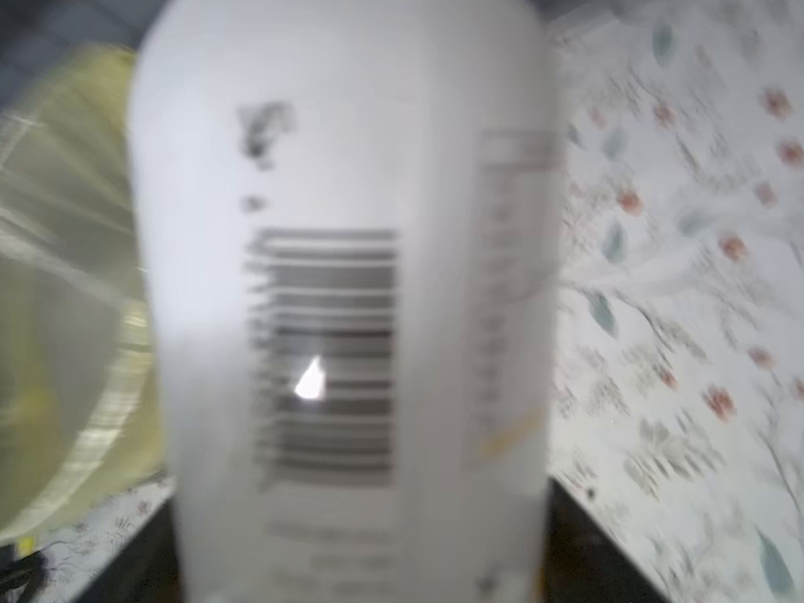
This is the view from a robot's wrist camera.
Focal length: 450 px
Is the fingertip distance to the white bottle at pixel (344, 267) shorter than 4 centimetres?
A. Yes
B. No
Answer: B
